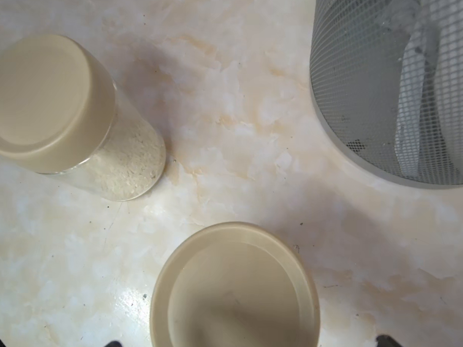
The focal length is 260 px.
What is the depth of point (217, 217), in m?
0.247
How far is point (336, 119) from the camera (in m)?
0.232
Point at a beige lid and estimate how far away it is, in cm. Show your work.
Position in the image: (45, 99)
Opposite edges: (9, 158), (82, 48)
Span in the image = √((82 - 9)² + (158 - 48)²) = 132 px
Actual span ≈ 7.7 cm
Distance from the camera = focal length · actual span / span in the image = 260 · 7.7 / 132 = 15.2 cm
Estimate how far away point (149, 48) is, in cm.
29.7
